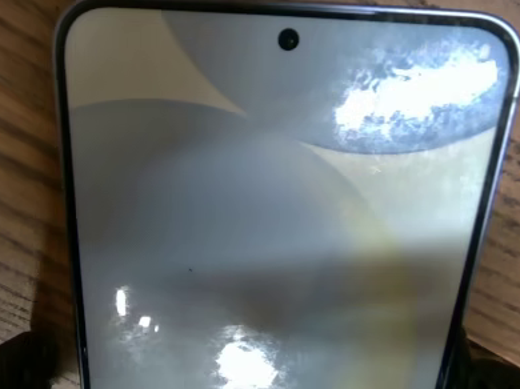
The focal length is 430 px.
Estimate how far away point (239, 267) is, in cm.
8.5
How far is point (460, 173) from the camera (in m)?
0.08
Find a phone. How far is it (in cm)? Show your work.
Location: (287, 128)
Opposite edges: (67, 219), (487, 219)
Span in the image = 487 - 67 = 420 px
True span: about 8.1 cm
Depth = focal length * true span / span in the image = 430 * 8.1 / 420 = 8.3 cm
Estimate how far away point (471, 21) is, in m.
0.07
